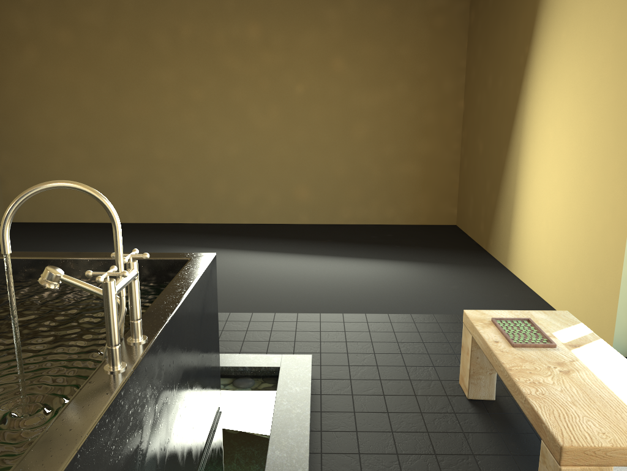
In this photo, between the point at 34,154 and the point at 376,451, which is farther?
the point at 34,154

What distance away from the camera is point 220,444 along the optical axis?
7.39 ft

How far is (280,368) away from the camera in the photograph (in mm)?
2762

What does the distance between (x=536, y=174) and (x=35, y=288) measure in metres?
3.51

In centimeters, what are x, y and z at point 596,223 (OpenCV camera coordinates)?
(170, -2, 326)

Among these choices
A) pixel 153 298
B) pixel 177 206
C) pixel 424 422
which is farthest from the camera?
pixel 177 206

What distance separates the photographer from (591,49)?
131 inches

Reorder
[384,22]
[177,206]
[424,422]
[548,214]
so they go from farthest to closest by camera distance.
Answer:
[177,206] → [384,22] → [548,214] → [424,422]

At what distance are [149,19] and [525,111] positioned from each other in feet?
13.7

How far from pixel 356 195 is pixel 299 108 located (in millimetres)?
1225

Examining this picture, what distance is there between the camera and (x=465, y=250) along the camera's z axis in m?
5.40

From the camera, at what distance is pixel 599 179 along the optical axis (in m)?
3.23

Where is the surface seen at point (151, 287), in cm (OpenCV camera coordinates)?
(-68, 25, 228)

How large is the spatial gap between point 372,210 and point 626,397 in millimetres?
4751

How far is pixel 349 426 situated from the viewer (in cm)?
240

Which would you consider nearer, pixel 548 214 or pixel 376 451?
pixel 376 451

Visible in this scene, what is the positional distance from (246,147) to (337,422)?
4455 millimetres

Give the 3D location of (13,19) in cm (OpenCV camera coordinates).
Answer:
(-338, -234, 613)

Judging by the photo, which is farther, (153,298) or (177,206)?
(177,206)

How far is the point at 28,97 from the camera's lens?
6.31m

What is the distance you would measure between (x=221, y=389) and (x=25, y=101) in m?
5.17

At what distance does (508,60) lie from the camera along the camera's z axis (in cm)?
480

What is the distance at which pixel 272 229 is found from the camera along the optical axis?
248 inches
